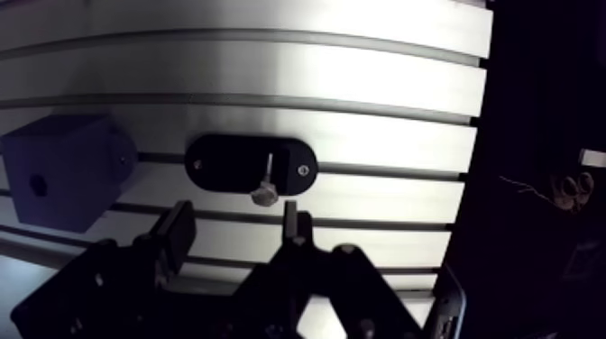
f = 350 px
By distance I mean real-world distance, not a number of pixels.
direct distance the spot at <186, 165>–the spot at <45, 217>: 12 centimeters
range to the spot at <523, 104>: 120 centimeters
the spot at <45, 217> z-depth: 21 centimeters
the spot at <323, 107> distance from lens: 26 centimeters
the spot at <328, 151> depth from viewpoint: 27 centimeters
